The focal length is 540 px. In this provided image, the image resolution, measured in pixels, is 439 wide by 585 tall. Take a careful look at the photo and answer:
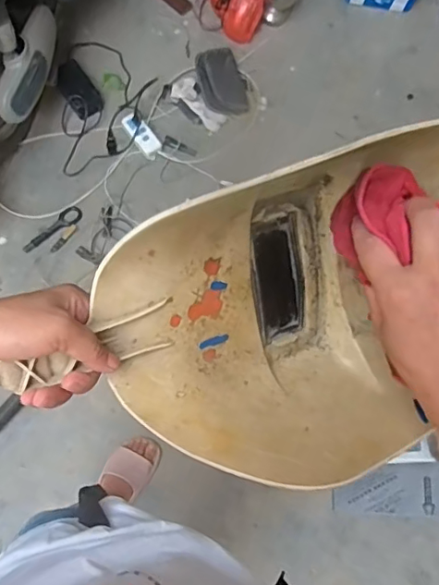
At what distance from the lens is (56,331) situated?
0.34m

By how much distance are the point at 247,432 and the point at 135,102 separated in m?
1.48

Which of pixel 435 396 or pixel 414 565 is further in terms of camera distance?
pixel 414 565

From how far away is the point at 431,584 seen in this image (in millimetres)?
1316

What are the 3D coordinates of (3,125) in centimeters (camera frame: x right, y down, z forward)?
(-61.8, -47.4, 153.2)

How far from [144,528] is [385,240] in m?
0.30

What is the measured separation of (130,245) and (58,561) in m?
0.24

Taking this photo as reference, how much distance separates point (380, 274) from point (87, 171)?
1.39 meters

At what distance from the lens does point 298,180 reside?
0.46 m

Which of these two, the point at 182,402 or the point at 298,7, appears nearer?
the point at 182,402

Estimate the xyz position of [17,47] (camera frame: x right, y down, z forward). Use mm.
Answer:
(-516, -619, 1380)

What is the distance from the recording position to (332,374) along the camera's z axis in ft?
1.64

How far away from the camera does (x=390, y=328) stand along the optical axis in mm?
379

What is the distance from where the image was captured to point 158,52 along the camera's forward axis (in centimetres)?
180.3

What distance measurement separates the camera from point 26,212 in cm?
159.2

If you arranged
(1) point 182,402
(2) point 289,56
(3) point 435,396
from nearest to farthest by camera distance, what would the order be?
(3) point 435,396, (1) point 182,402, (2) point 289,56

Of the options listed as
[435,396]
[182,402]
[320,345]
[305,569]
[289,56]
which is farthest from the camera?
[289,56]

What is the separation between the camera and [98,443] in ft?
4.55

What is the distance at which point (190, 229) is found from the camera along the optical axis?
1.309 ft

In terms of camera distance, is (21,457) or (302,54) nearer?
(21,457)

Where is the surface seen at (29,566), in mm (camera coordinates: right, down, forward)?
(-146, 209, 393)

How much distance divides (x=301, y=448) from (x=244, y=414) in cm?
5.4

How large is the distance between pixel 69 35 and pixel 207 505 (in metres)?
1.51
